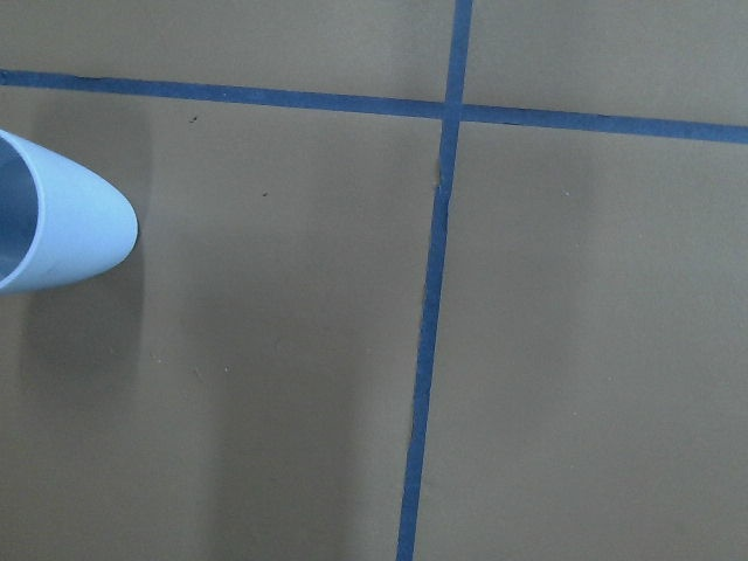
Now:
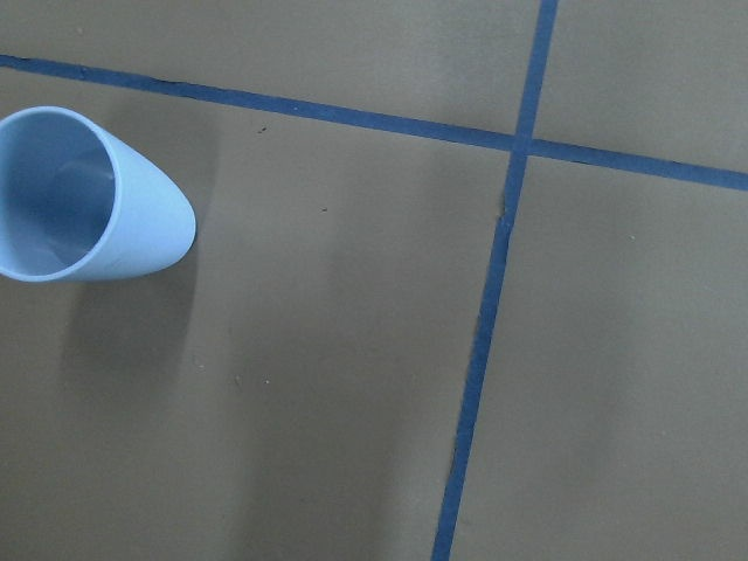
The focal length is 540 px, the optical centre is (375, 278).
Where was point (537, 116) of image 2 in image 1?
[465, 81]
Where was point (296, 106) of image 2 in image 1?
[224, 92]
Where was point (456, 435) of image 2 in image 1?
[414, 402]
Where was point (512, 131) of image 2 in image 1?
[442, 98]
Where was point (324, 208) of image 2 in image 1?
[263, 193]
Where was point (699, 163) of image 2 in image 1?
[626, 114]
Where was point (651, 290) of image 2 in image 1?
[589, 243]
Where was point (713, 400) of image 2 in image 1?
[655, 343]
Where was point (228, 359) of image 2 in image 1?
[185, 351]
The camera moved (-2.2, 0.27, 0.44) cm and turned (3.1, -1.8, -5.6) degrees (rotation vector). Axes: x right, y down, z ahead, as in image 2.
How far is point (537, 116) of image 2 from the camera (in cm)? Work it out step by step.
In image 1: (465, 81)
Lens distortion: small
Without the rotation = (465, 81) rotated by (-3.1, 1.8, 5.6) degrees = (498, 123)
Shift in x = 498 − 537 = -39 px
Pixels from centre = 498 − 375 = 123 px
Depth = (focal length × move right − pixels from centre × move ahead) ÷ shift = (540 × (-2.2) − 123 × 0.44) ÷ (-39) = (-1188 − 54.12) ÷ (-39) = -1242.12 ÷ (-39) = 31.8 cm
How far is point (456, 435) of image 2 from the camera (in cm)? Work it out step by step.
In image 1: (414, 402)
Lens distortion: small
Without the rotation = (414, 402) rotated by (-3.1, 1.8, 5.6) degrees = (418, 438)
Shift in x = 418 − 456 = -38 px
Pixels from centre = 418 − 375 = 43 px
Depth = (focal length × move right − pixels from centre × move ahead) ÷ shift = (540 × (-2.2) − 43 × 0.44) ÷ (-38) = (-1188 − 18.92) ÷ (-38) = -1206.92 ÷ (-38) = 31.8 cm
